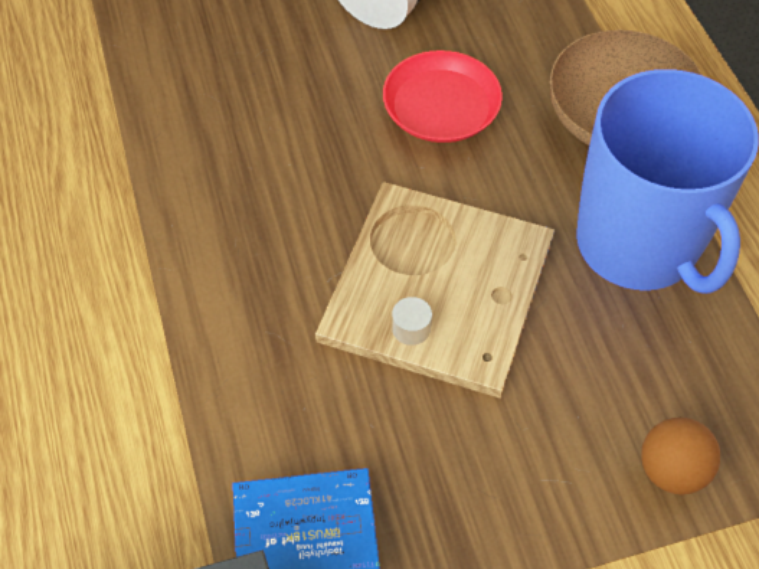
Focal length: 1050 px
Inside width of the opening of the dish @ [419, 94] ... 7.9 centimeters
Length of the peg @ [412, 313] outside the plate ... 1.7 centimeters
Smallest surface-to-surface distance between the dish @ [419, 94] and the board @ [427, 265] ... 4.2 centimeters
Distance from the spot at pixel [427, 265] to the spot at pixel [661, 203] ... 15.9 centimeters
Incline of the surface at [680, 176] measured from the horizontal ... 85 deg
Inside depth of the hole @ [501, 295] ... 0.5 centimeters
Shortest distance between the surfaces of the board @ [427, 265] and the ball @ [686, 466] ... 8.6 centimeters
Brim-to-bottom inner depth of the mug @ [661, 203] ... 10.3 centimeters
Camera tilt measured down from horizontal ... 57 deg
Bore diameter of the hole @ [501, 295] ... 1.3 centimeters
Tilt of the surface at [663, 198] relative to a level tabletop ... 90 deg
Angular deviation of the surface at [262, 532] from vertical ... 90 deg
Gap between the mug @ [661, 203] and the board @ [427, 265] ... 1.5 centimeters
